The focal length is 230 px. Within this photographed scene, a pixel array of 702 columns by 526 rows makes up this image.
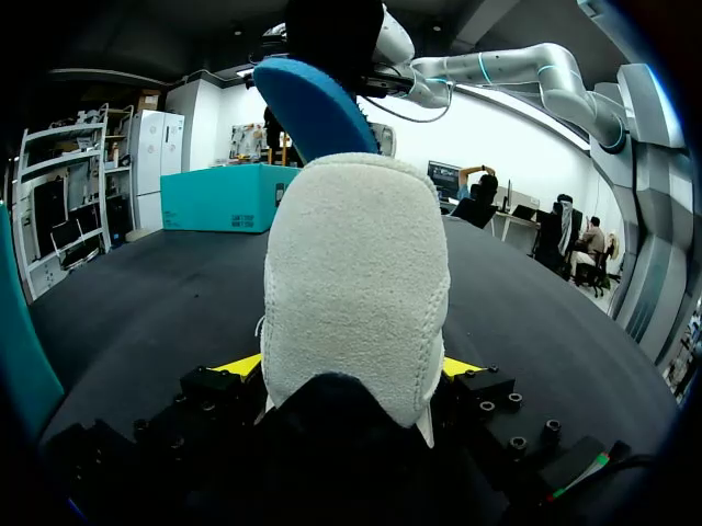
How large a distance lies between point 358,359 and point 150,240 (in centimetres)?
54.2

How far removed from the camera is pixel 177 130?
205.3 cm

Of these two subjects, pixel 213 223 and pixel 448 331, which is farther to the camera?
pixel 213 223

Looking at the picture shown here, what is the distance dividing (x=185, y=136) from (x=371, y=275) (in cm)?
367.9

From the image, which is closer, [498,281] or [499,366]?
[499,366]

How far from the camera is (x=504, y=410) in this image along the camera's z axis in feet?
0.171

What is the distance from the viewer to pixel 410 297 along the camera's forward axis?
2.56 inches

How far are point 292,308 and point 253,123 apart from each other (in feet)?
12.311

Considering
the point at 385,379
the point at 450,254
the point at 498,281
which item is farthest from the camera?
the point at 450,254

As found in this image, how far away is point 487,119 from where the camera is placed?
2414 mm

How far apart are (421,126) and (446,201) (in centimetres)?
112.7

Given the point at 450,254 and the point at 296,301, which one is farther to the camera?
the point at 450,254

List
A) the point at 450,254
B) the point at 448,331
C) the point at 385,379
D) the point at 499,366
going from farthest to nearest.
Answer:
the point at 450,254, the point at 448,331, the point at 499,366, the point at 385,379

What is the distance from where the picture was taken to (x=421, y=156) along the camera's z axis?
2776 millimetres

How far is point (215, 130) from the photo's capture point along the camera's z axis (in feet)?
8.953

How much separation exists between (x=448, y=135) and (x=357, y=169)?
3.405 m

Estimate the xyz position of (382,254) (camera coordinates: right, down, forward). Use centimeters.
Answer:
(1.0, -0.4, 6.6)

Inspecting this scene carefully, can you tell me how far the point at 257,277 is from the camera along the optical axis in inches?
10.29

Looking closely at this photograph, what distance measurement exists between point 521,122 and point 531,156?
574mm

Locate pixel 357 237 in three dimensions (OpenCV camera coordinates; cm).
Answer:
(0.2, -0.9, 6.7)

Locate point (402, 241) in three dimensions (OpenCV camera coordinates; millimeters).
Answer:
(15, -8, 66)

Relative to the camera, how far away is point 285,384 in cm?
6.7

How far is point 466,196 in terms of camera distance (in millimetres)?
1887
